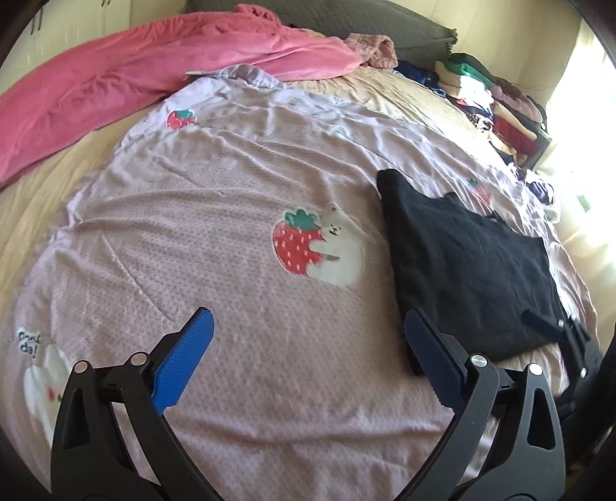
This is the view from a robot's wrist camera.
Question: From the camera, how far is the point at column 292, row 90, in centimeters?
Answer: Approx. 43.4 cm.

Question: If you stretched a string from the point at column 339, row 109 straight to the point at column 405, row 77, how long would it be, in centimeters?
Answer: Approx. 135.4 cm.

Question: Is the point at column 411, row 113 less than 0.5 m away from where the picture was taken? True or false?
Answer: False.

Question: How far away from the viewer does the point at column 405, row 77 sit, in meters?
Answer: Approx. 1.248 m.

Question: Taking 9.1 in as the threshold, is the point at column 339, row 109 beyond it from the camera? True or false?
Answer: True.

